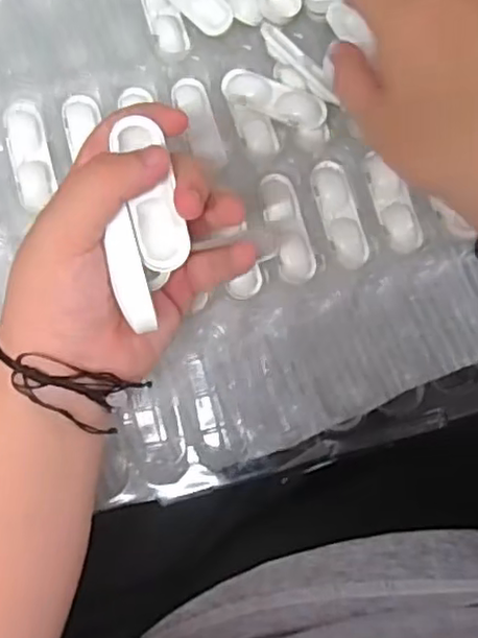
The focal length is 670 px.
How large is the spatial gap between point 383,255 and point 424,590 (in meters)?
0.167

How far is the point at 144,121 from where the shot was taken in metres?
0.277

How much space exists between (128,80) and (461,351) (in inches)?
9.53

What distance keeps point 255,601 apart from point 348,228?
19.6 centimetres

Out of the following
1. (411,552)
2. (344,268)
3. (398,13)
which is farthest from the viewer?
(344,268)

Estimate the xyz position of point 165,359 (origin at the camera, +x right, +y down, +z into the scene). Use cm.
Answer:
(-3.9, 2.1, 36.3)

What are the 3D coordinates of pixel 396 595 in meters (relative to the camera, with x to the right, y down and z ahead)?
(0.073, 0.128, 0.318)

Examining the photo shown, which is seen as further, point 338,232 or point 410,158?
point 338,232

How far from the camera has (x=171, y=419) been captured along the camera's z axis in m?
0.360

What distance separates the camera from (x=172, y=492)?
0.336m

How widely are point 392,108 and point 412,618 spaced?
0.707 feet

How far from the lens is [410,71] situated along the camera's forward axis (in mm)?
257

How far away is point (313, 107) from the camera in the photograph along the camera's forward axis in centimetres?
36.8

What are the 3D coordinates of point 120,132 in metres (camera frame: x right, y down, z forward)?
(-0.050, -0.079, 0.276)

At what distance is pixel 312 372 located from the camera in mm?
361

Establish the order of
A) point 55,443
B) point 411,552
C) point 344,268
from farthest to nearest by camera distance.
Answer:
point 344,268, point 411,552, point 55,443

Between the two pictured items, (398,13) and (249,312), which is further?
(249,312)

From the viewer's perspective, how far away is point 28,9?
0.374m

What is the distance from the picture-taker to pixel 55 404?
0.287 metres

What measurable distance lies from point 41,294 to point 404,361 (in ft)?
0.648

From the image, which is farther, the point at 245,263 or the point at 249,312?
the point at 249,312

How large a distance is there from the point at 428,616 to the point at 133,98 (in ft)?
0.987

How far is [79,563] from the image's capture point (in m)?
0.316
